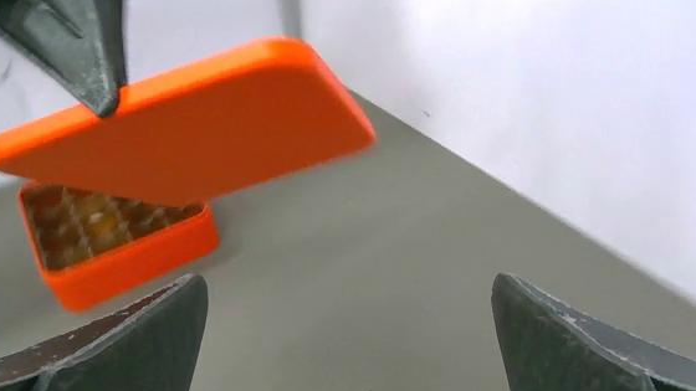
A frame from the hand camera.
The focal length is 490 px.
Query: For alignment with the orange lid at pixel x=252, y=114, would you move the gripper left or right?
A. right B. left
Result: B
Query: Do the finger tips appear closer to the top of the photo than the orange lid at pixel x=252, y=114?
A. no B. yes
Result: A
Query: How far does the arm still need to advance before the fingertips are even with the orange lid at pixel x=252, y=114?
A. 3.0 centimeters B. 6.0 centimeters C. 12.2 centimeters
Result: C
